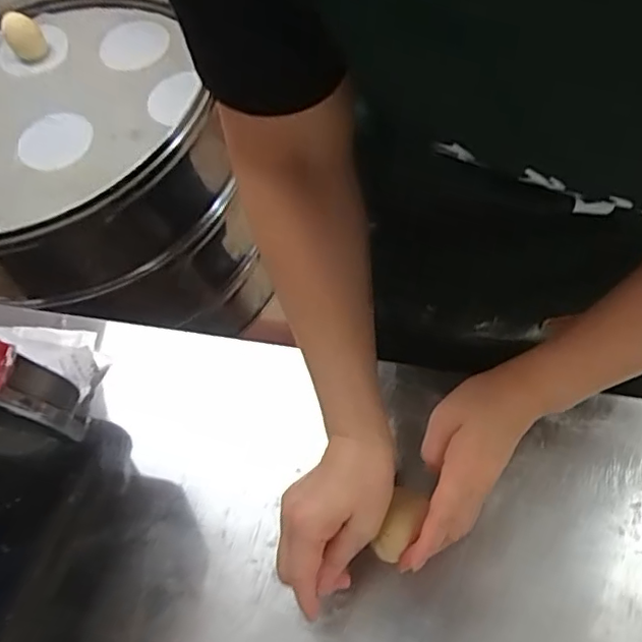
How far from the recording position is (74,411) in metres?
0.52

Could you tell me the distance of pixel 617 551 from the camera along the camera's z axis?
1.306ft

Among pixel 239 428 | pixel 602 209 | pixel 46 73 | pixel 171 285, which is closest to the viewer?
pixel 602 209

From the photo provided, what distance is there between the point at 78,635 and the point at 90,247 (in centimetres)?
45.0

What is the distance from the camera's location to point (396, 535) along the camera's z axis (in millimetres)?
397

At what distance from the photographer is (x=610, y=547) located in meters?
0.40

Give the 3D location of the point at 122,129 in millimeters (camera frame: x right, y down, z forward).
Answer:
(-237, -223, 862)

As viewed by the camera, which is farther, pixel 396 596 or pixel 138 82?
pixel 138 82

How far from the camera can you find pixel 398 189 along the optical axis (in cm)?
46.6

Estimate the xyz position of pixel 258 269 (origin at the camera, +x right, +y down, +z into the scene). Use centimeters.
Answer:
(-8.3, -6.4, 95.4)

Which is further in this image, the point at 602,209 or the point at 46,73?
the point at 46,73

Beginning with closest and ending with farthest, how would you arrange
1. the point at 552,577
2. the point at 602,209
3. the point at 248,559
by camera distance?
the point at 602,209, the point at 552,577, the point at 248,559

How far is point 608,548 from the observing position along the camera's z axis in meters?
0.40

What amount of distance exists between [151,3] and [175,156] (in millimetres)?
354

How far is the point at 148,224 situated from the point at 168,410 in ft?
0.90

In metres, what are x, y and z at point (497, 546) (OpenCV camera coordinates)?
(0.139, 0.178, 0.417)

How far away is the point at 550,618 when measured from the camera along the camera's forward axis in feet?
1.25

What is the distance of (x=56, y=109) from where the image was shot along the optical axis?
3.047ft

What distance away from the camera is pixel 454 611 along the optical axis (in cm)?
39.7

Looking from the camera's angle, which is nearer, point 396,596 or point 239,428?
point 396,596

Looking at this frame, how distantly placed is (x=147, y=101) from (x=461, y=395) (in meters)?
0.67

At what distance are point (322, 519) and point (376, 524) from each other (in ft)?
0.13

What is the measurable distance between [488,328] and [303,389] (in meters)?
0.35
